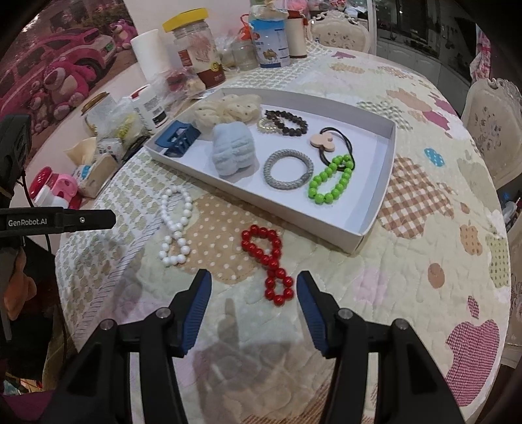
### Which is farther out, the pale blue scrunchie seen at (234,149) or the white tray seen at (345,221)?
The pale blue scrunchie.

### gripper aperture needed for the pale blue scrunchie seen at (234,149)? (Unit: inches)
1.8 in.

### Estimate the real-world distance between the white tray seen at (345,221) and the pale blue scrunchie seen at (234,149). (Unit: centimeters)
13.6 cm.

